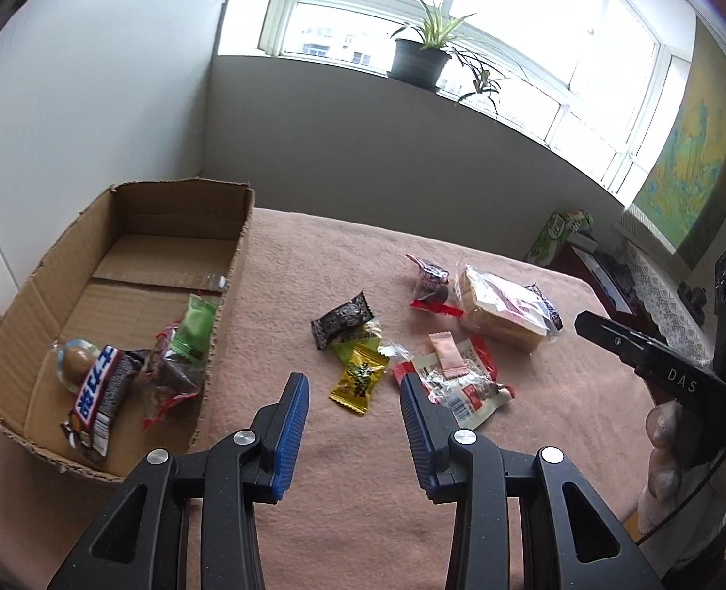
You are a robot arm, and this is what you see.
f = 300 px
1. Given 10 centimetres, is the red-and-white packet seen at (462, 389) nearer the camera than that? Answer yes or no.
no
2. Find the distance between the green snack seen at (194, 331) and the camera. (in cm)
15.4 centimetres
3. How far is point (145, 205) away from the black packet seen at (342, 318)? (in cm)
23.5 centimetres
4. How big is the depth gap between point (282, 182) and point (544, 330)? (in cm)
45.4 centimetres
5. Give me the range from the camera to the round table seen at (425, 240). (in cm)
The camera can't see the round table from here.
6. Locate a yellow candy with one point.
(358, 378)
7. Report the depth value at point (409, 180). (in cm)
76.2 centimetres
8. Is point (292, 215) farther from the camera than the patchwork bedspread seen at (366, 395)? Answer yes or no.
There isn't a patchwork bedspread in this view.
